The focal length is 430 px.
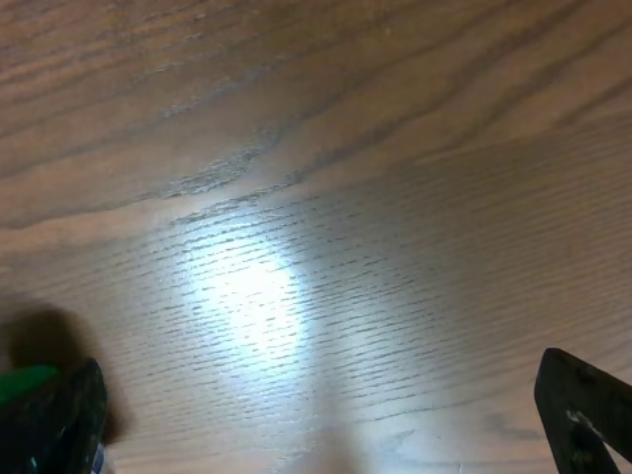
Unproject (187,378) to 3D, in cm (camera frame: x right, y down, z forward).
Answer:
(-7.8, 8.5, 25.7)

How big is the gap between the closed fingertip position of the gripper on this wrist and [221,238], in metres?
0.135

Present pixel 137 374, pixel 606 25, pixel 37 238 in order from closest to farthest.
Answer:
pixel 606 25
pixel 37 238
pixel 137 374

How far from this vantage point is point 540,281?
23.4 cm

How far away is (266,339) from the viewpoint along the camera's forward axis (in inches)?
9.65

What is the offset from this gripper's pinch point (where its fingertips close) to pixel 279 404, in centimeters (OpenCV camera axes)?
(-2.2, 7.1, 17.3)

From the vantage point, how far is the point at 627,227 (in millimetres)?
221

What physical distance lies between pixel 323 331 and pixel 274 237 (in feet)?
0.212

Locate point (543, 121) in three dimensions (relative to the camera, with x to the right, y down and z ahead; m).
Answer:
(0.104, -0.053, 0.196)

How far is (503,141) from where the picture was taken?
0.199 m

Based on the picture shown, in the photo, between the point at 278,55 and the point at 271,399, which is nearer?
the point at 278,55

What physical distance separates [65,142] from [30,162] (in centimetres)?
2.0

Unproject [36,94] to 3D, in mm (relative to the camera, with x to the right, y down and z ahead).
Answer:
(-122, -62, 183)

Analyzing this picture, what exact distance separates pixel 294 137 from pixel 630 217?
176 mm

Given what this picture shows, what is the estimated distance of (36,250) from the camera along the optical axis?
0.217 meters

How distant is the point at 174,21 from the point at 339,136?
84 mm

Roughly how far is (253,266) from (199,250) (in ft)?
0.095

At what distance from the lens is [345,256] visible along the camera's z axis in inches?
8.79

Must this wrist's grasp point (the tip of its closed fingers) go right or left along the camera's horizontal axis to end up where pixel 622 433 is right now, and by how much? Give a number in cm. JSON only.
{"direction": "right", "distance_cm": 4.9}

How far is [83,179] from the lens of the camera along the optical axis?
201mm

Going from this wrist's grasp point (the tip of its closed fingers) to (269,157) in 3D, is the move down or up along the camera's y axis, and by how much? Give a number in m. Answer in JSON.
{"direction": "up", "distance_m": 0.072}

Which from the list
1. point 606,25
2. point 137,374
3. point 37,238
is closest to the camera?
point 606,25

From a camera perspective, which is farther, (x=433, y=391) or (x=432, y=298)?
(x=433, y=391)

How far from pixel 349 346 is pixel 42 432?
19.0 centimetres

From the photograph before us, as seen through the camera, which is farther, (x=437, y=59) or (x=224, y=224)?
(x=224, y=224)

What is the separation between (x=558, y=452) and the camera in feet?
0.271

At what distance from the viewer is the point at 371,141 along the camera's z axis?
0.197 meters
